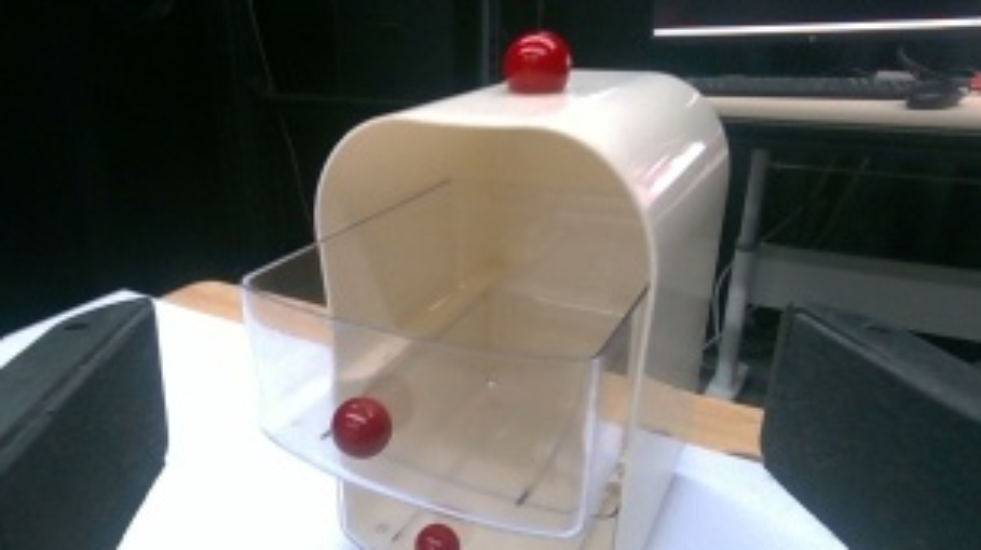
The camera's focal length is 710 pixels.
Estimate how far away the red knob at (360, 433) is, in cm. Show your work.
Physical span ≈ 1.7 cm
Edges: (360, 396), (360, 457)
Apparent span = 457 - 396 = 61 px
Distance = focal length × physical span / apparent span = 710 × 1.7 / 61 = 19.8 cm
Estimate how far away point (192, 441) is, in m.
0.44
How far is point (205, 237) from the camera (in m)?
1.69
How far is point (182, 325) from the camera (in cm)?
60.2
